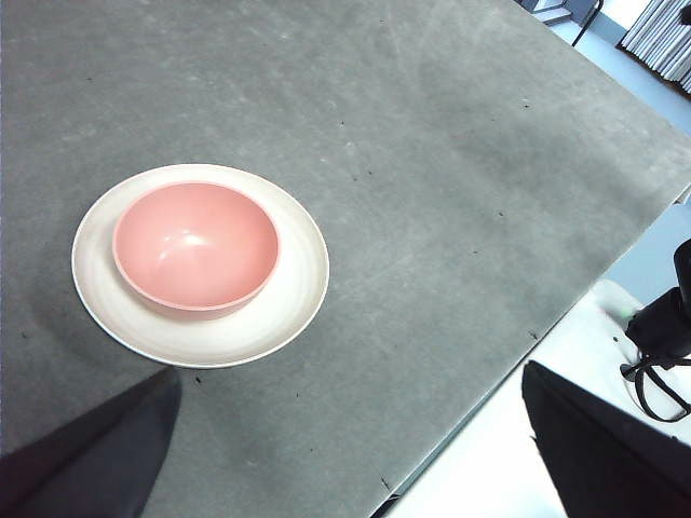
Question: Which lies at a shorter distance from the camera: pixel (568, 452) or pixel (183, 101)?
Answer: pixel (568, 452)

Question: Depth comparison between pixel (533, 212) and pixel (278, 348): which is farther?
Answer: pixel (533, 212)

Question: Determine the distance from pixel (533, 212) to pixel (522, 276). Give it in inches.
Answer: 4.4 in

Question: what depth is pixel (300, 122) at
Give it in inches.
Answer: 22.6 in

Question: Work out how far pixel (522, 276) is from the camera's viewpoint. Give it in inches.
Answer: 21.1 in

